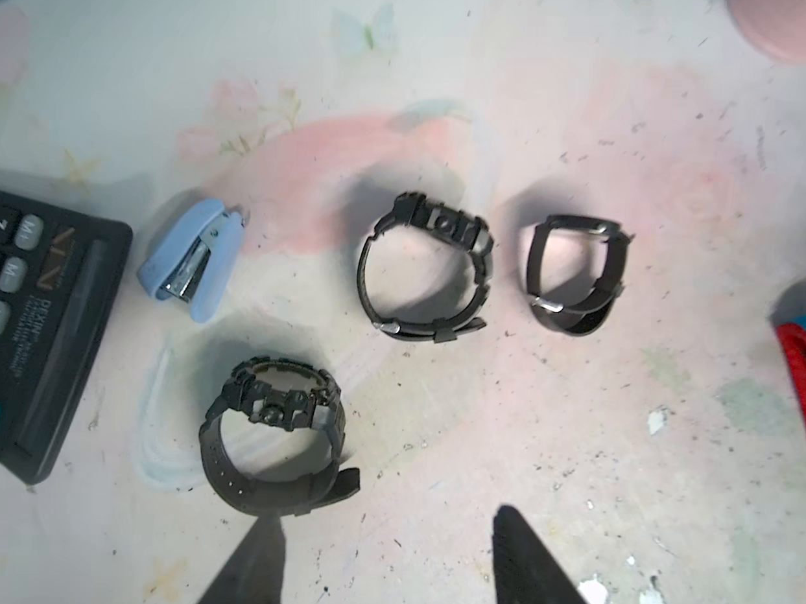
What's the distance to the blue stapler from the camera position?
In this image, the depth of the blue stapler is roughly 23.3 cm.
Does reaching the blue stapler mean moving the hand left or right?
In this image, the blue stapler sits on the gripper's left.
